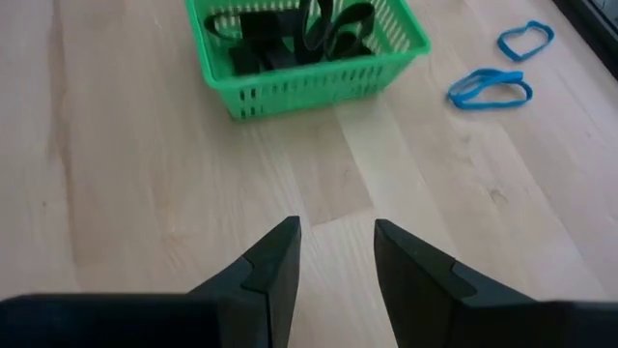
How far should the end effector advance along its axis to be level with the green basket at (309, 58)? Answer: Still 6.2 in.
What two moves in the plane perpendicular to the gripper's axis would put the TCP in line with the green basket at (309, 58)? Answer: Move the gripper 0.5 in to the left and 2.2 in up.
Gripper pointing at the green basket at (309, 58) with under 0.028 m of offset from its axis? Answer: no
